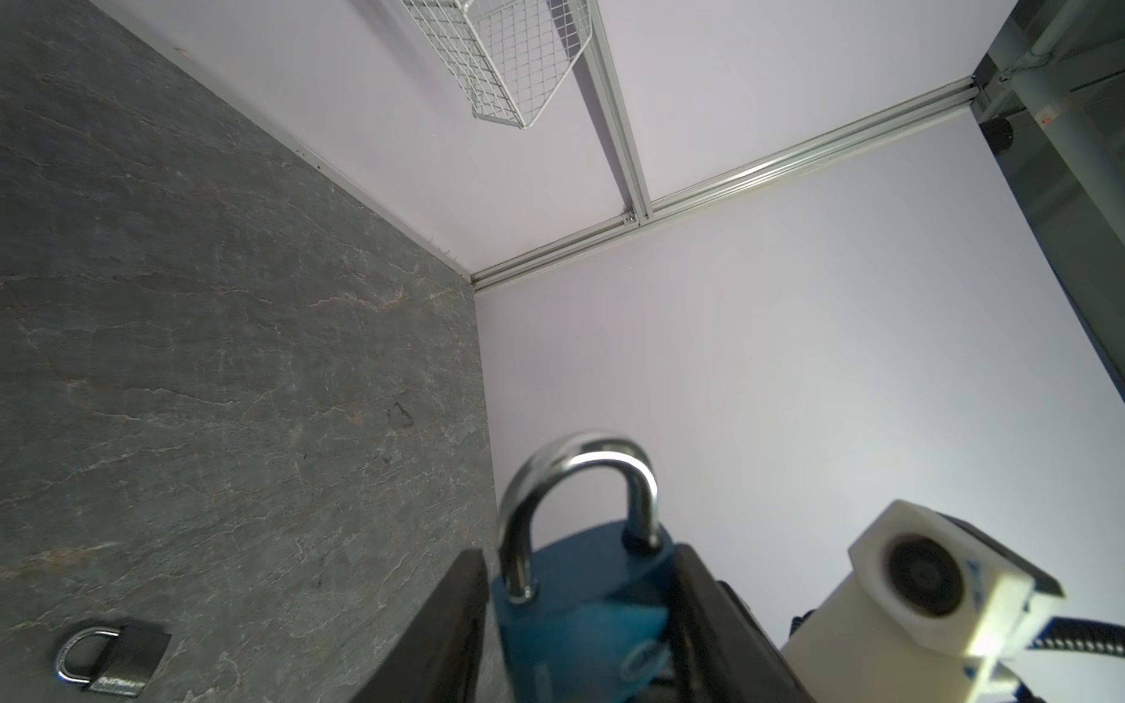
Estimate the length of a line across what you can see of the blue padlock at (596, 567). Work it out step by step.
Real size ≈ 3.6 cm
Opposite edges: (500, 567), (673, 567)
Size in the image = 673 - 500 = 173 px
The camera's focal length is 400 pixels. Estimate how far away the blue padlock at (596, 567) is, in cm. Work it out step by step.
Depth = focal length * real size / size in the image = 400 * 3.6 / 173 = 8.3 cm
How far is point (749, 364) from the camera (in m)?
0.69
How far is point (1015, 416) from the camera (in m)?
0.57
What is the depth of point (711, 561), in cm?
64.5
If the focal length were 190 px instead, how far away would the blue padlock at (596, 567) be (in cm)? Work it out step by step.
Depth = focal length * real size / size in the image = 190 * 3.6 / 173 = 4.0 cm
